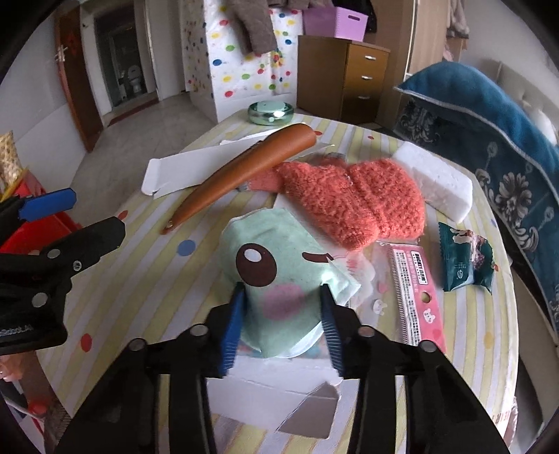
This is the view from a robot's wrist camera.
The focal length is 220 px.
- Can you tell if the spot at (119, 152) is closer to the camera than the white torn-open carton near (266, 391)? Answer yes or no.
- No.
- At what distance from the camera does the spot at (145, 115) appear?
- The spot at (145, 115) appears at a camera distance of 1.676 meters.
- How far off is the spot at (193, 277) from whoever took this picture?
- Looking through the camera, the spot at (193, 277) is about 0.137 meters away.
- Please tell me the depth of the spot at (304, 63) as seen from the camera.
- The spot at (304, 63) is at a depth of 1.075 meters.
